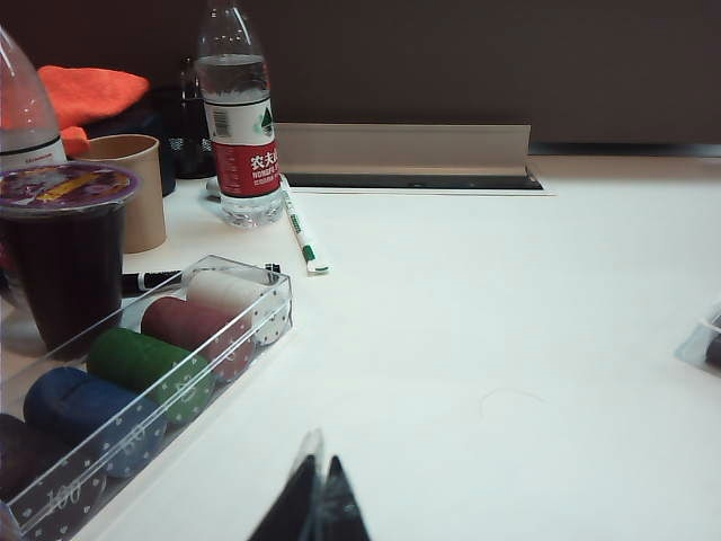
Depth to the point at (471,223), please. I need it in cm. About 53.8 cm.
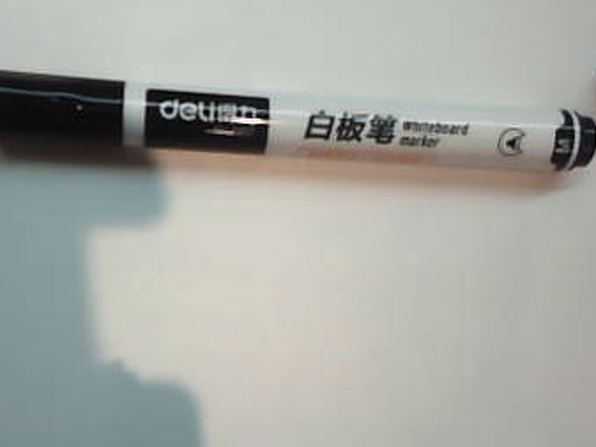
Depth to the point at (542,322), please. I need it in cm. About 20.6 cm.
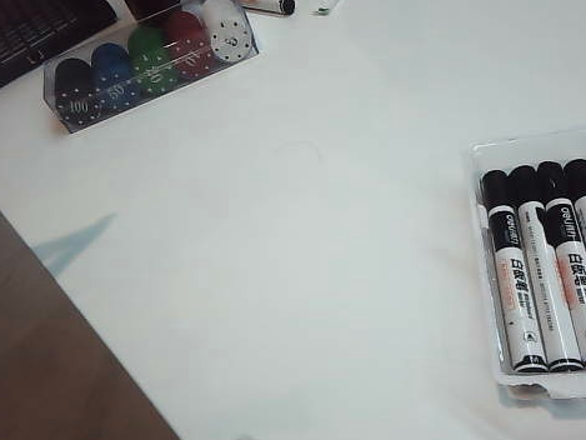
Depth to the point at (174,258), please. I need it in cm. About 41.2 cm.
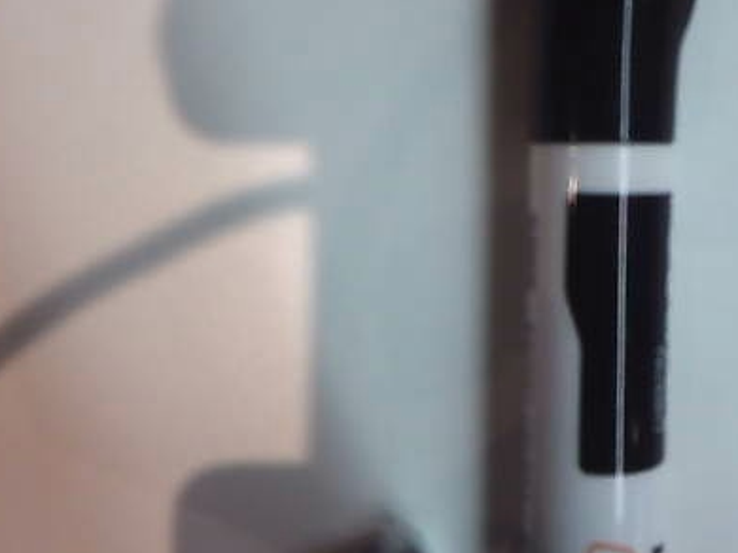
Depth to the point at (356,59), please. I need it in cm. About 9.3 cm.
